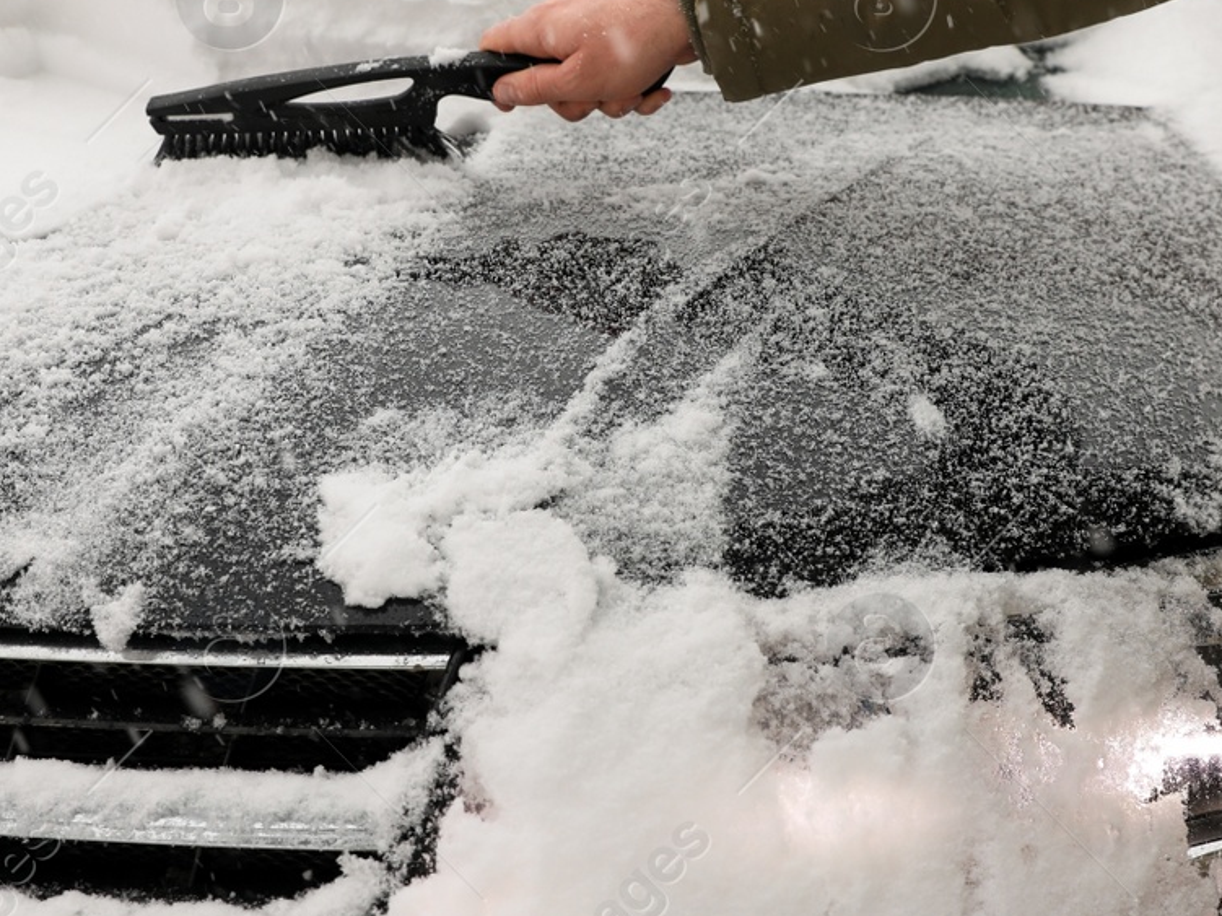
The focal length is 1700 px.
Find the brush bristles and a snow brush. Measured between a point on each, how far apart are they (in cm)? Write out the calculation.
Brush bristles: pixel (303, 143), depth ≈ 128.5 cm
Snow brush: pixel (329, 119), depth ≈ 127.6 cm
Difference across the image ≈ 2.7 cm
Depth difference = 128.5 - 127.6 = 0.9 cm
Distance = sqrt(difference across the image^2 + depth difference^2) = sqrt(2.7^2 + 0.9^2) = 2.8 cm
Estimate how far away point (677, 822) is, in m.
0.848
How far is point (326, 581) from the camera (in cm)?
91.6
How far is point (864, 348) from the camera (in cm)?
101.3
